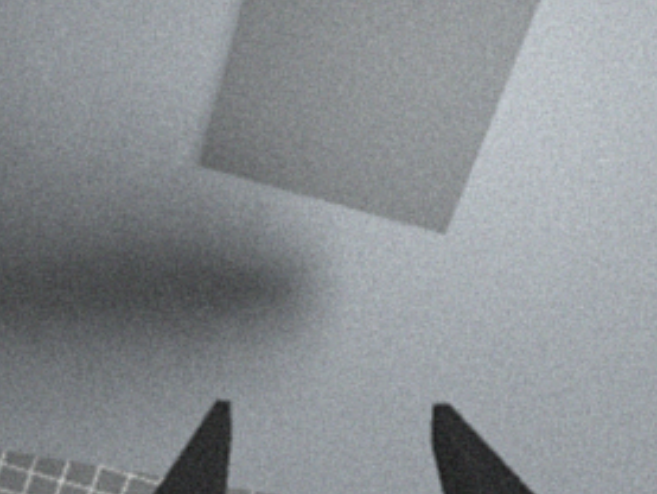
how far away is the surface at (115, 184) from the tile at (366, 62)
Report lengths in centimeters. No need to be exact.

Approximately 8 centimetres

How far into the scene is the surface at (337, 103), counting from the camera, in centimeters? No need to be exact.

Approximately 20 centimetres

For the log: distance between the surface at (337, 103) and the surface at (266, 355), in centimeters? No need to be exact.

Approximately 9 centimetres

quick q: the tile at (366, 62) under 50 centimetres from the cam? Return a boolean.

True

Need depth of the surface at (115, 184) from the camera. Report lengths in centimeters. No need to be exact.

Approximately 20 centimetres

Along the viewing direction, how far away is the surface at (266, 355), in centimeters? No need to be exact.

Approximately 23 centimetres

